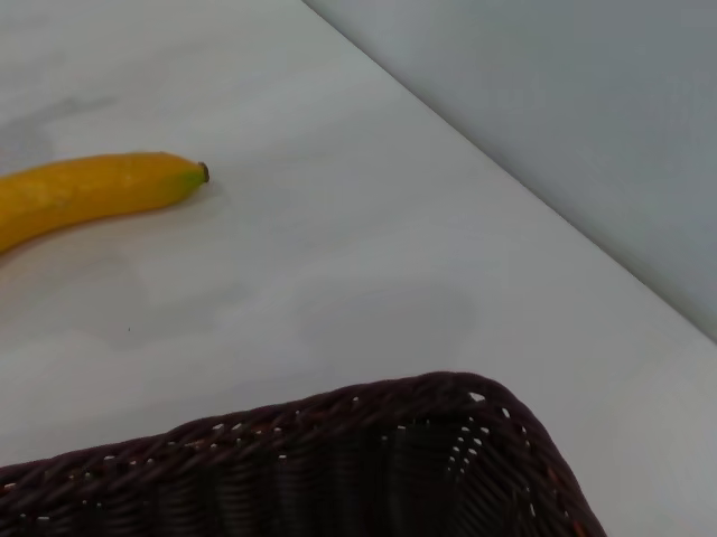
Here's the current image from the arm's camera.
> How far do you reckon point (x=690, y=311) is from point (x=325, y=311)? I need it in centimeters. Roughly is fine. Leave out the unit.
20
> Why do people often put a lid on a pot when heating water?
A lid traps heat, so the water boils sooner and uses less energy.
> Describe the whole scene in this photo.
A yellow banana with a greenish, dark-ended tip lies on a pale surface, partly cut off by the left edge. Part of a dark brown woven basket fills the bottom of the view. A plain, pale grey vertical surface borders the upper right.
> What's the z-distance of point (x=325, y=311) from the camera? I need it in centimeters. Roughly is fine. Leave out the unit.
38
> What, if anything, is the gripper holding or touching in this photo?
Nothing that can be seen
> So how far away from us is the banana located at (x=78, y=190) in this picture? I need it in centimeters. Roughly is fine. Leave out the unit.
39
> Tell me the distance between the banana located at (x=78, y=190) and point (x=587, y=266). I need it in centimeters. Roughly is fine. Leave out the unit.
30
